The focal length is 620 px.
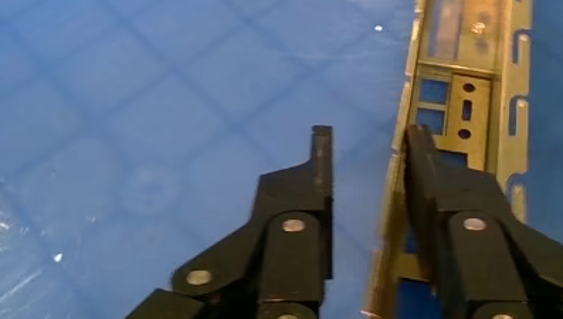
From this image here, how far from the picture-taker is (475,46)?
193 millimetres

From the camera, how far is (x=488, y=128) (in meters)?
0.179

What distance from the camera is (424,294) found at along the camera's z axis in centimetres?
15.8

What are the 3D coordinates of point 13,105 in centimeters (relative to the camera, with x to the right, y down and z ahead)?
(-8.5, -1.7, 20.4)

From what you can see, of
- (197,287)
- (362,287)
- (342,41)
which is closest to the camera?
(197,287)

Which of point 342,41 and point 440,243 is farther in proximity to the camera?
point 342,41

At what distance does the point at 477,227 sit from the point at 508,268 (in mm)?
14

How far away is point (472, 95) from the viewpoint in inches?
7.32

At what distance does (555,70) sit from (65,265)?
6.29 inches

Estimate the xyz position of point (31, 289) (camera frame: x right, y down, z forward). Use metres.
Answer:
(-0.066, 0.035, 0.171)

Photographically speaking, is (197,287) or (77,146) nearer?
(197,287)

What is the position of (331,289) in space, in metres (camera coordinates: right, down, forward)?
(0.013, 0.034, 0.163)

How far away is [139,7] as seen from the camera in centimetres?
22.3

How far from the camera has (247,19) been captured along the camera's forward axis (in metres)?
0.216

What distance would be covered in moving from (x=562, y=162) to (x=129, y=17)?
152mm

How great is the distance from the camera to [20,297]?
0.558 feet

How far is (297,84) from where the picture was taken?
7.86 inches

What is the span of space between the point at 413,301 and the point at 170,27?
124 mm

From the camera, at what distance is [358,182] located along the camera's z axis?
0.588 feet

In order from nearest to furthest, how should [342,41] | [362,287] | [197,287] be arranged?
[197,287], [362,287], [342,41]

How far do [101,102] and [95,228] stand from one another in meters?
0.045

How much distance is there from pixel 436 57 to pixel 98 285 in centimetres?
12.0
